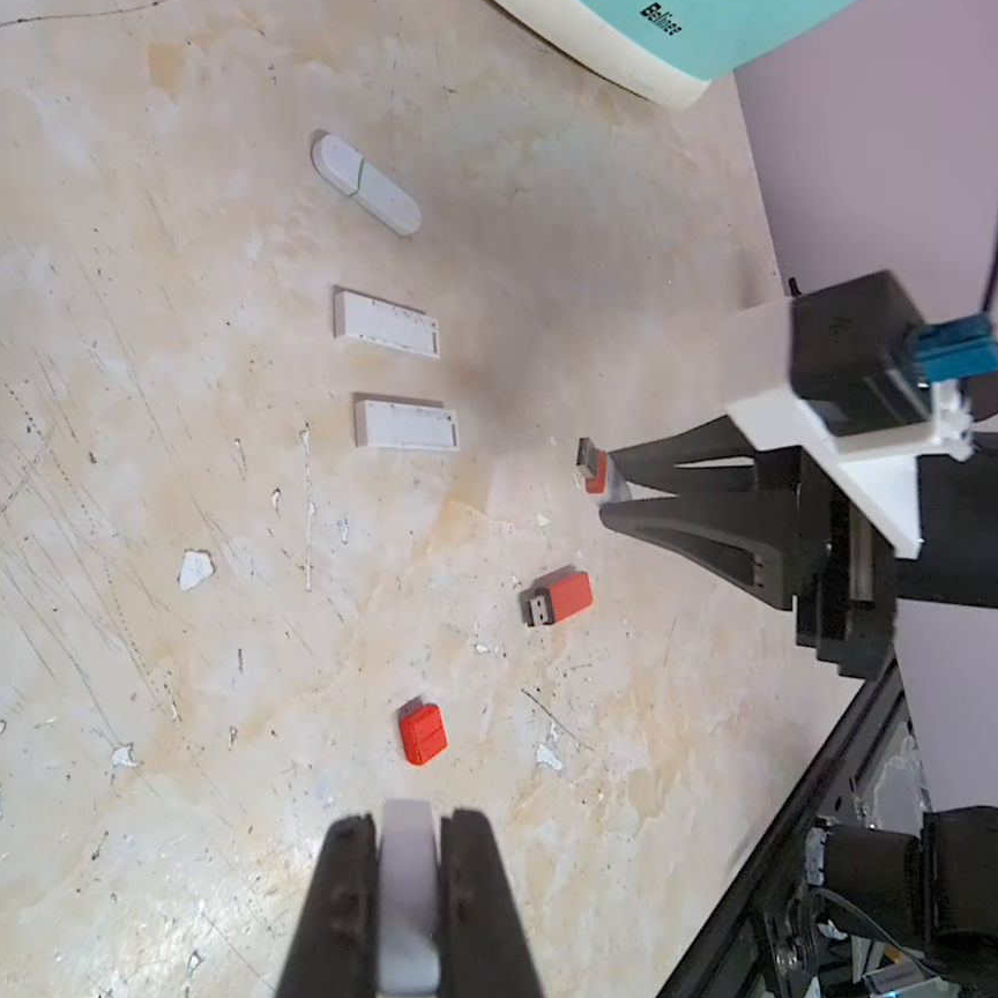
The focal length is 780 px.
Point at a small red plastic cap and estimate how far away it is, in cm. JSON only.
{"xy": [421, 727], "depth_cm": 30.1}
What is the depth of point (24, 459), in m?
0.221
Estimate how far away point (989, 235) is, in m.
0.683
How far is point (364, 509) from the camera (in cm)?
31.0
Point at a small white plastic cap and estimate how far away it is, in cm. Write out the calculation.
Location: (404, 818)
Edges: (408, 799), (408, 997)
Apparent size = 997 - 799 = 198 px
Actual size: about 2.1 cm
Depth = focal length * actual size / apparent size = 780 * 2.1 / 198 = 8.3 cm
